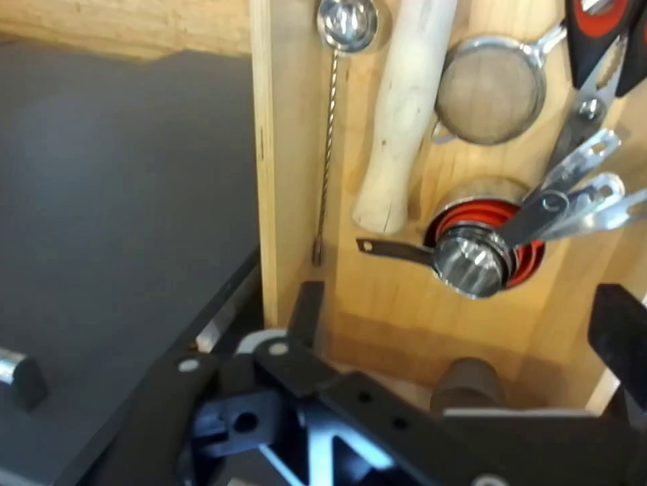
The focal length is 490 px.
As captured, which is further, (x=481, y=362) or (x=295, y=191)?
(x=481, y=362)

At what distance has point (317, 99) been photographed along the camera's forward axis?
1.248 ft

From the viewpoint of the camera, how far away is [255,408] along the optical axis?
0.115 metres

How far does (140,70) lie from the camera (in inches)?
37.98

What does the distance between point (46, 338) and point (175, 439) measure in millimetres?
319

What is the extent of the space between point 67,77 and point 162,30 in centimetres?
29.1

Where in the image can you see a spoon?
[331,114]

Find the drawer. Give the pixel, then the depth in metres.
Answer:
[263,169], 0.335 metres

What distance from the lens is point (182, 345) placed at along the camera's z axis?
0.365 metres

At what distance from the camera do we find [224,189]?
56.3cm

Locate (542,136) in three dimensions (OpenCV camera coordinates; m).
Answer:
(0.155, -0.075, 0.340)

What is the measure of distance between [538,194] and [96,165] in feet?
1.678

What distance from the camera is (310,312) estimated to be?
0.133m

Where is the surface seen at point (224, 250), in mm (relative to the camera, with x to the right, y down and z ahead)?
(-89, 7, 458)

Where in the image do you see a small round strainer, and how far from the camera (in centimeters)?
[490,91], 33.3 centimeters

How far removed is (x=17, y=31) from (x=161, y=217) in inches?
41.11

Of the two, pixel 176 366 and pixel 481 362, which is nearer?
pixel 176 366

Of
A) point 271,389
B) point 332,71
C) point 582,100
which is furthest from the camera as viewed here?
point 332,71

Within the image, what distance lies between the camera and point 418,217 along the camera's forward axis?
411 millimetres

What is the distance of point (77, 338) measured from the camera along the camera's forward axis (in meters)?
0.358
